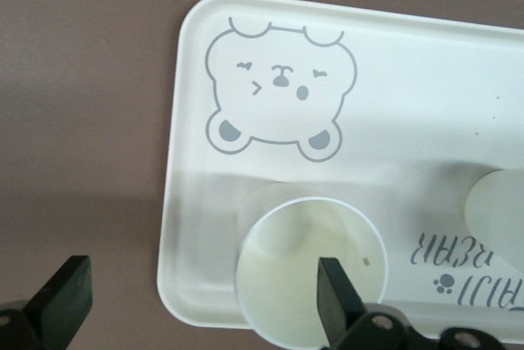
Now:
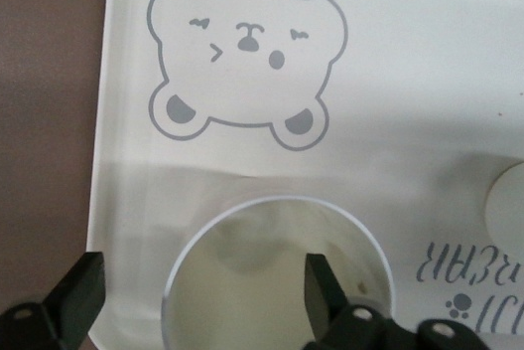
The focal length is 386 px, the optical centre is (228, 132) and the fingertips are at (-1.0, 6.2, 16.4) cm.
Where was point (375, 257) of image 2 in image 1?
[378, 245]
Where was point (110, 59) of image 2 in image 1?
[180, 94]
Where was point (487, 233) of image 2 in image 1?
[467, 226]
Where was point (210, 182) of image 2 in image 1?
[252, 185]
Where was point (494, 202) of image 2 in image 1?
[472, 202]
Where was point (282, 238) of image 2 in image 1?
[306, 226]
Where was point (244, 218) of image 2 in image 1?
[278, 213]
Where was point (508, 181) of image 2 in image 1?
[483, 186]
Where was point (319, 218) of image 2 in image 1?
[335, 212]
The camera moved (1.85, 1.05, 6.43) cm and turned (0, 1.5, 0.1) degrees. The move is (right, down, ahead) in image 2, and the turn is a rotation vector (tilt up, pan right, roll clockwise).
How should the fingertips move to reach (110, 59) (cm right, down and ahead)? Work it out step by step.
Match in image 1: (180, 94)
Lens distortion: small
Without the rotation = (180, 94) rotated by (0, -1.5, -0.1) degrees = (170, 94)
Shift in x = 170 - 110 = 60 px
Pixels from centre = 170 - 228 = -58 px
Depth = (focal length * move right - pixels from centre * move ahead) / shift = (386 * 1.85 - (-58) * 6.43) / 60 = (714.1 - (-372.94)) / 60 = 1087.04 / 60 = 18.1 cm
Right of the camera = (x - centre x) * depth / focal length = (110 - 228) * 18.1 / 386 = -5.5 cm
Down from the camera = (y - centre y) * depth / focal length = (59 - 132) * 18.1 / 386 = -3.4 cm
Offset = (right, down, depth) - fingertips = (-5.5, -3.4, 18.1) - (-1.0, 6.2, 16.4) = (-4.5, -9.6, 1.7) cm
Would closing now pinch that exact spot? no
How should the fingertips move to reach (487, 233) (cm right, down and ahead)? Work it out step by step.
Match in image 1: (467, 226)
Lens distortion: small
Without the rotation = (467, 226) rotated by (0, -1.5, -0.1) degrees = (453, 224)
Shift in x = 453 - 487 = -34 px
Pixels from centre = 453 - 228 = 225 px
Depth = (focal length * move right - pixels from centre * move ahead) / shift = (386 * 1.85 - 225 * 6.43) / (-34) = (714.1 - 1446.75) / (-34) = -732.65 / (-34) = 21.5 cm
Right of the camera ~ 14.6 cm
Down from the camera ~ 5.7 cm
Offset = (right, down, depth) - fingertips = (14.6, 5.7, 21.5) - (-1.0, 6.2, 16.4) = (15.6, -0.5, 5.1) cm
Would closing now pinch that exact spot? no
